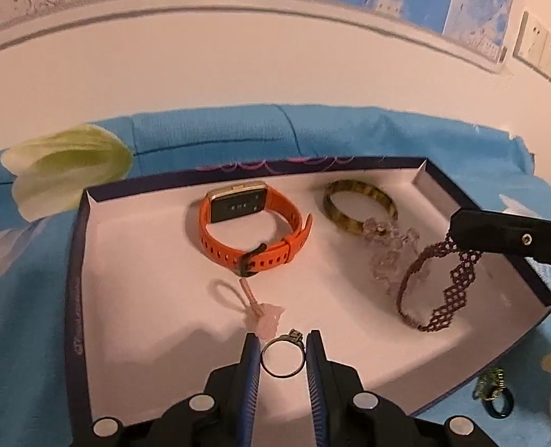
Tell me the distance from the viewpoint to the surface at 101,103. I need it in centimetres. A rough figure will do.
Approx. 23 cm.

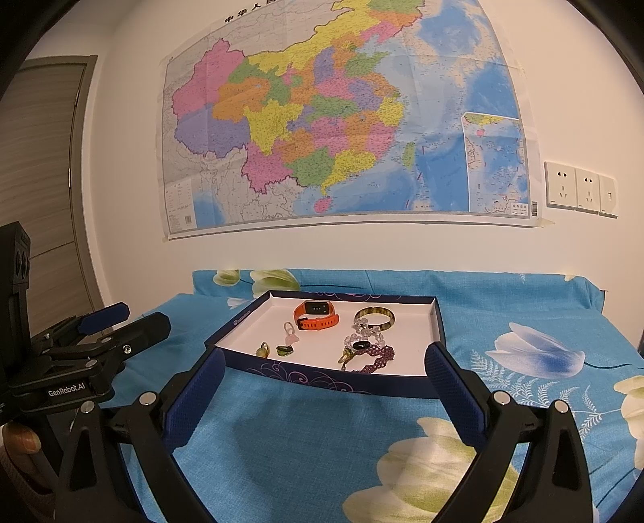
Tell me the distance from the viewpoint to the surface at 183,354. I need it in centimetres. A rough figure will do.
Approx. 32 cm.

